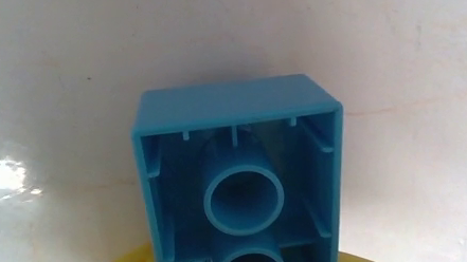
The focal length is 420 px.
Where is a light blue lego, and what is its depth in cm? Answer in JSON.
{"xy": [238, 160], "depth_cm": 6.5}
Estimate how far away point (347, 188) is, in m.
0.107
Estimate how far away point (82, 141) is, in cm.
8.6
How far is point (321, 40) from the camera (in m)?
0.092
